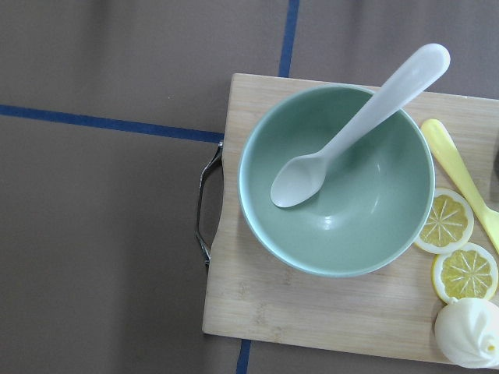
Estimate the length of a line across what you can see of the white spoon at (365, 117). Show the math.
Actual size ≈ 16.1 cm
Edge pixels: (273, 203), (442, 46)
Apparent size = √((442 − 273)² + (203 − 46)²) = 231 px
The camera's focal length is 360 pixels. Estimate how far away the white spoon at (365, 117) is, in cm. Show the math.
Depth = focal length × actual size ÷ apparent size = 360 × 16.1 ÷ 231 = 25.1 cm
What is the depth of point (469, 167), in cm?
32.2
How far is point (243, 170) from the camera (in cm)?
26.3
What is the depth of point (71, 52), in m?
0.35
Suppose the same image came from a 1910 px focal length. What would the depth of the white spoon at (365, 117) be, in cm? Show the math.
Depth = focal length × actual size ÷ apparent size = 1910 × 16.1 ÷ 231 = 133.1 cm
